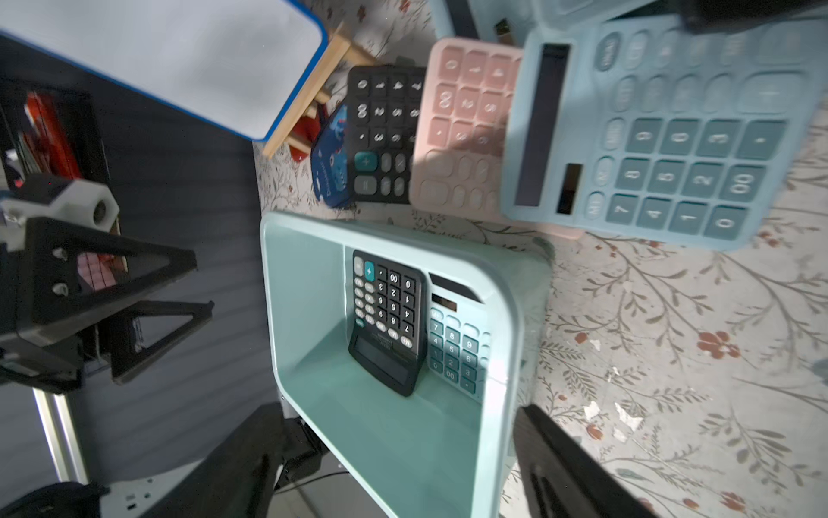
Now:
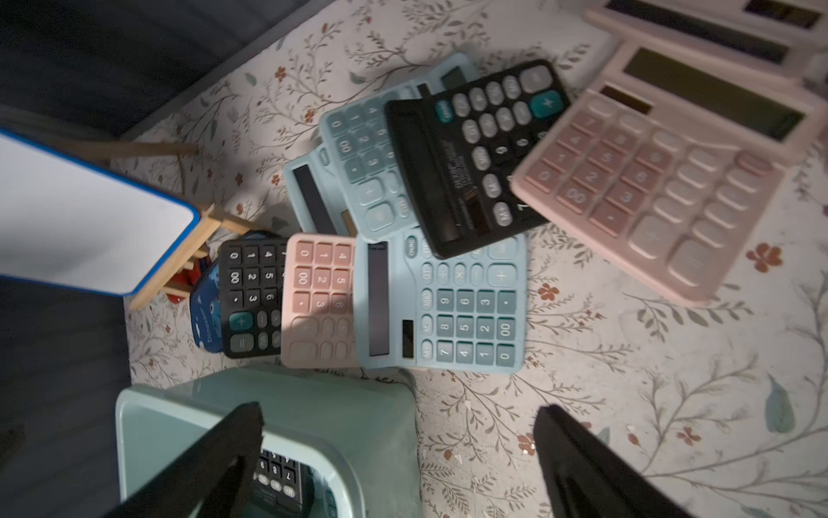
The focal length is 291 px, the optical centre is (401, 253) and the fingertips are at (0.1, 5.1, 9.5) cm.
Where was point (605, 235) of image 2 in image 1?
out of view
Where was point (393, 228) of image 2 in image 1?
[595, 10]
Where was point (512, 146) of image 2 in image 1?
out of view
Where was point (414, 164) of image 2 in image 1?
out of view
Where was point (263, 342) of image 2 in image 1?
[386, 187]
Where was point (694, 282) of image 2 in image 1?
out of view
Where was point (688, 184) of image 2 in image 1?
out of view
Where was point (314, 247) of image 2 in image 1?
[463, 57]
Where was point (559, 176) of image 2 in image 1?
out of view
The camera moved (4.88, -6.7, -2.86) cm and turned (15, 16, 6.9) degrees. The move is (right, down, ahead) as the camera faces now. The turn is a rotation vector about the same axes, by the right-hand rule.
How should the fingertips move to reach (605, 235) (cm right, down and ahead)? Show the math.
Match in image 1: out of view, so can't triangulate
Depth by eye ≈ 16.9 cm
Right of the camera = (x − centre x) × depth ÷ focal length = (605 − 401) × 16.9 ÷ 291 = 11.8 cm
Down from the camera = (y − centre y) × depth ÷ focal length = (235 − 253) × 16.9 ÷ 291 = -1.0 cm
From the fingertips = (right, down, depth) − fingertips = (11.8, -1.0, 16.9) − (0.1, 5.1, 9.5) = (11.7, -6.1, 7.4) cm
Would closing now pinch that exact spot? no
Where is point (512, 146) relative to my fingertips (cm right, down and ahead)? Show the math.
Match in image 1: out of view, so can't triangulate
Depth by eye ≈ 22.4 cm
Right of the camera ≈ 8.6 cm
Down from the camera ≈ -7.7 cm
From the fingertips = (right, down, depth) − fingertips = (8.6, -7.7, 22.4) − (0.1, 5.1, 9.5) = (8.5, -12.8, 12.9) cm
Would closing now pinch that exact spot? no
